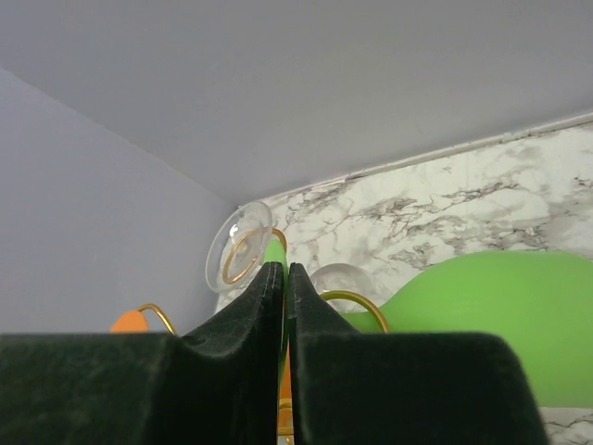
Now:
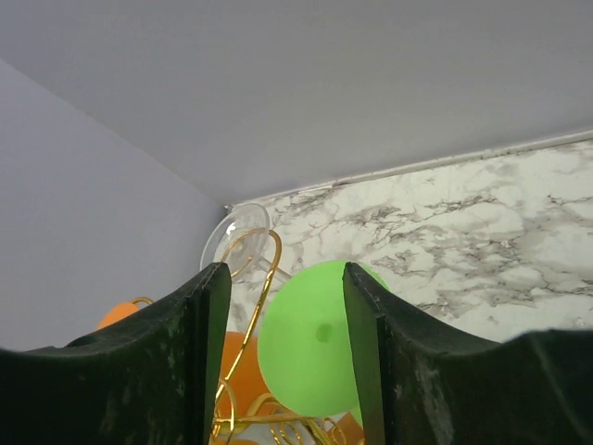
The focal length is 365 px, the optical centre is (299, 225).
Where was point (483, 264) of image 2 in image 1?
[506, 254]
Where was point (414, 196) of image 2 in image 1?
[430, 185]
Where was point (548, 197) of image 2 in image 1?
[576, 179]
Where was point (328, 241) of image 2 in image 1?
[343, 237]
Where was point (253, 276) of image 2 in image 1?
hidden
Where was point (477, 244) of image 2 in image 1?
[500, 233]
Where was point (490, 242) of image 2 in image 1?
[514, 230]
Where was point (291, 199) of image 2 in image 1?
[304, 196]
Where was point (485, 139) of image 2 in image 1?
[504, 122]
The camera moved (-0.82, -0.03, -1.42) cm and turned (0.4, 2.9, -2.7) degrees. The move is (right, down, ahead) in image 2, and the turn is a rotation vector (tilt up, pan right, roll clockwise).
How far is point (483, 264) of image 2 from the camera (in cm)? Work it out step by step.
In image 1: (506, 254)
Lens distortion: small
Corrected for the turn = (506, 254) rotated by (-0.4, -2.9, 2.7) degrees = (481, 265)
Shift in x = 481 - 483 = -2 px, too small to triangulate
Depth by eye ≈ 47.8 cm
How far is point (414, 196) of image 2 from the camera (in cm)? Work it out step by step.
In image 1: (430, 185)
Lens distortion: small
Corrected for the turn = (430, 185) rotated by (-0.4, -2.9, 2.7) degrees = (411, 194)
Shift in x = 411 - 414 = -3 px, too small to triangulate
Depth by eye ≈ 59.3 cm
